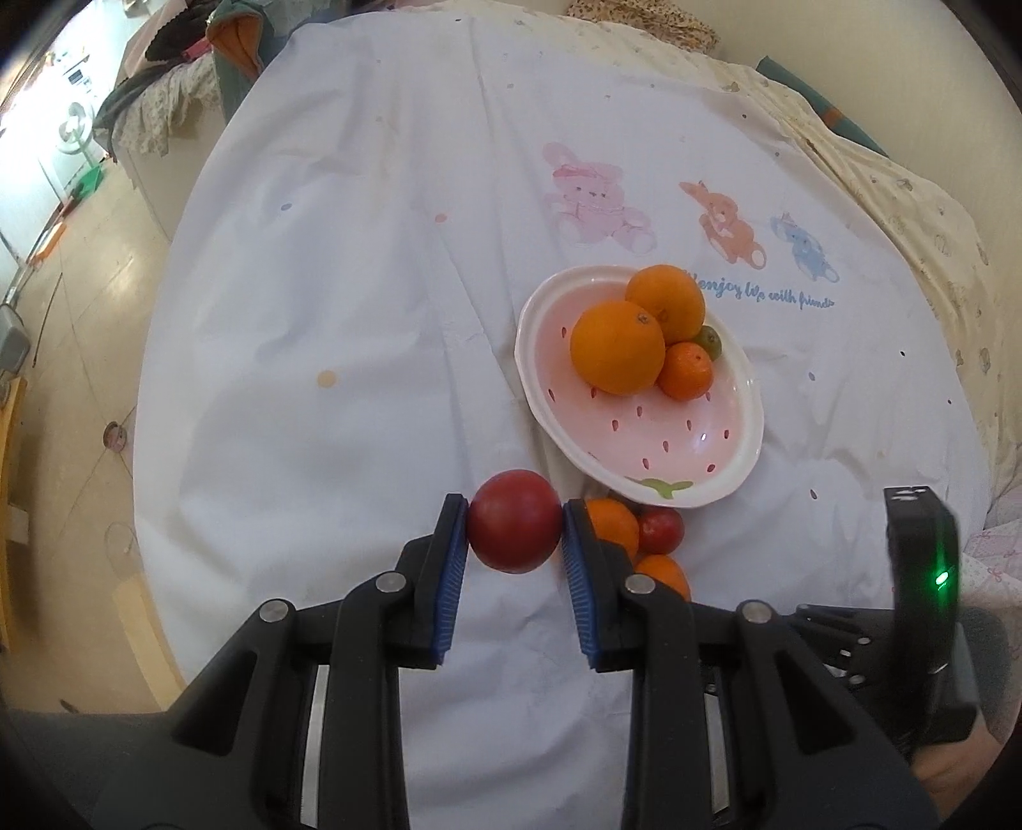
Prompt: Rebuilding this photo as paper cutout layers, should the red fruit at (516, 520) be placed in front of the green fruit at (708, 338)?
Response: yes

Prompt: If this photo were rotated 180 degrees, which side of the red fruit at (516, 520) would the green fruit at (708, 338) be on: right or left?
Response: left

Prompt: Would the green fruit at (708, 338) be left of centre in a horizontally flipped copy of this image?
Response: yes

